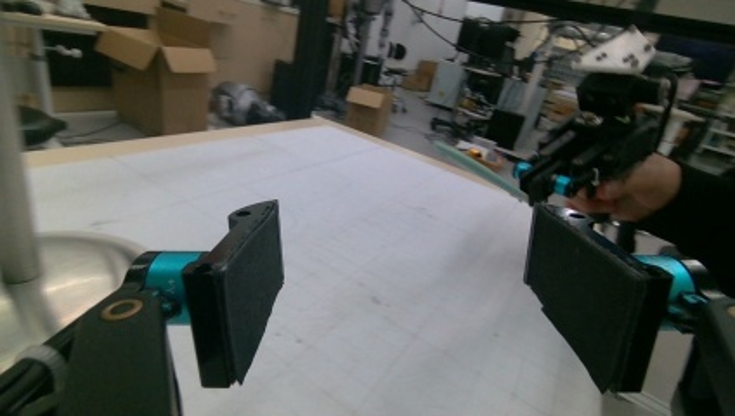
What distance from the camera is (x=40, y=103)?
1489mm

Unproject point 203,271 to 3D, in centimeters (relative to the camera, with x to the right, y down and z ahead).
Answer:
(-3.0, 1.2, 6.8)

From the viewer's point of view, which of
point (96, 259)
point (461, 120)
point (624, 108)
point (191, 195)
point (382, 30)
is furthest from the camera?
point (461, 120)

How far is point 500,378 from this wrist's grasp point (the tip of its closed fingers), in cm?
18.8

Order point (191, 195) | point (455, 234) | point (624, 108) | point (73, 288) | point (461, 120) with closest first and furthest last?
point (73, 288) → point (624, 108) → point (191, 195) → point (455, 234) → point (461, 120)

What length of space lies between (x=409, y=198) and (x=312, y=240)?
180 mm

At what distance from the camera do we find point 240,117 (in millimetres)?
2351

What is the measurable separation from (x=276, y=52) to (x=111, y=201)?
3005 millimetres

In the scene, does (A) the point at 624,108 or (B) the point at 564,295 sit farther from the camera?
(A) the point at 624,108

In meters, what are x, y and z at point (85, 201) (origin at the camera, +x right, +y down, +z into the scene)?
(-0.245, -0.003, 0.325)

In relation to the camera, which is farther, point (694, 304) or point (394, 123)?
point (394, 123)

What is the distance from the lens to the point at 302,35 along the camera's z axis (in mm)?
1359

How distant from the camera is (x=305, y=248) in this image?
0.333 metres

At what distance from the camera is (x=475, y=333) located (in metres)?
0.281

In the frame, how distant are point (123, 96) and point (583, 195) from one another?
242.1 cm

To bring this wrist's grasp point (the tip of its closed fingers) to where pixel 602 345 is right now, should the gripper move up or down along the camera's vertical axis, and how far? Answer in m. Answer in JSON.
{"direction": "down", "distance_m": 0.021}

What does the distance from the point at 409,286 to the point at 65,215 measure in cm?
28.8

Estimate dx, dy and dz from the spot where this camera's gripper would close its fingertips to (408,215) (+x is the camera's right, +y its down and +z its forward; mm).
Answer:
(38, 5, 328)

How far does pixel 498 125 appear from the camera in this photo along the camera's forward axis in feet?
11.035

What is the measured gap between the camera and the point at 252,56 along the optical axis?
2.833 m

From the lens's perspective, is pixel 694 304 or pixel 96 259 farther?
pixel 96 259

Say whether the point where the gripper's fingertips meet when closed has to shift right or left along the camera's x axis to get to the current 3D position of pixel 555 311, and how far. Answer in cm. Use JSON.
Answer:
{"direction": "right", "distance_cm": 3.4}

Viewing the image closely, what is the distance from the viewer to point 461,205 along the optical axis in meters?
0.508

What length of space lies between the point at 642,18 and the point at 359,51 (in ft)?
9.035

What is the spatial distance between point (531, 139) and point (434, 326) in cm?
382.2

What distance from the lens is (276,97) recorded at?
306.2 centimetres

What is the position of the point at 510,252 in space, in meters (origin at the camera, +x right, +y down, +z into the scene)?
(0.159, 0.051, 0.413)
